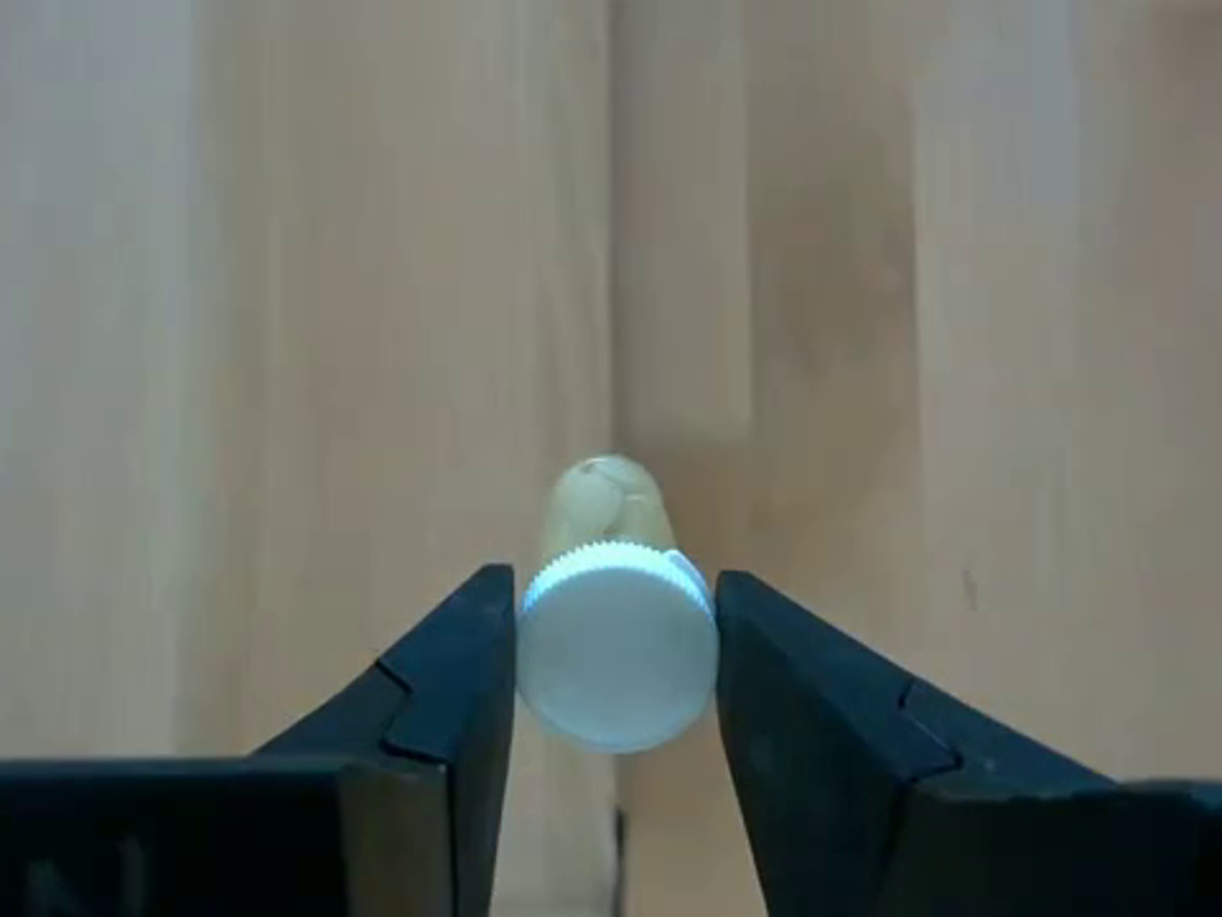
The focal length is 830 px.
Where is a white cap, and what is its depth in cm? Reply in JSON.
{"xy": [619, 632], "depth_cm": 9.5}
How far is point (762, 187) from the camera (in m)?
0.262
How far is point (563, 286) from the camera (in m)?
0.214
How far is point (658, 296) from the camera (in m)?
0.262
